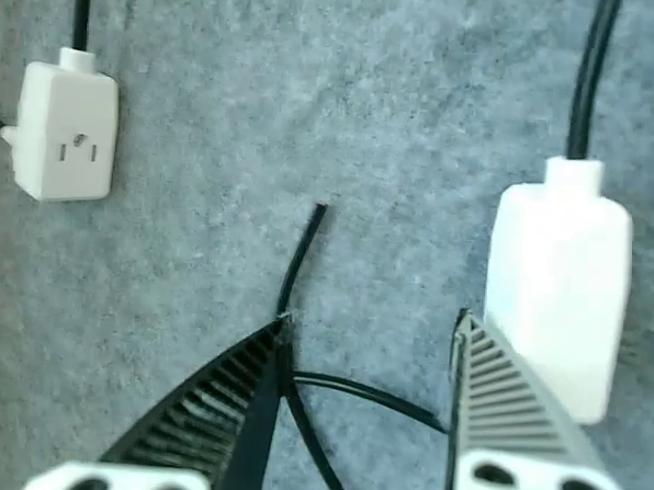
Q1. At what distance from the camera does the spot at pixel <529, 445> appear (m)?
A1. 0.078 meters

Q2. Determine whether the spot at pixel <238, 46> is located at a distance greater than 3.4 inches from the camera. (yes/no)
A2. Yes

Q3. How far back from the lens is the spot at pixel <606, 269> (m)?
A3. 0.101 meters

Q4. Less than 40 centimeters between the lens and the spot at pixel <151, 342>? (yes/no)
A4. Yes

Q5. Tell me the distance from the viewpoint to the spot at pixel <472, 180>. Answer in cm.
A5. 13.8 centimeters

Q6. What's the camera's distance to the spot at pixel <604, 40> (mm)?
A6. 107 millimeters

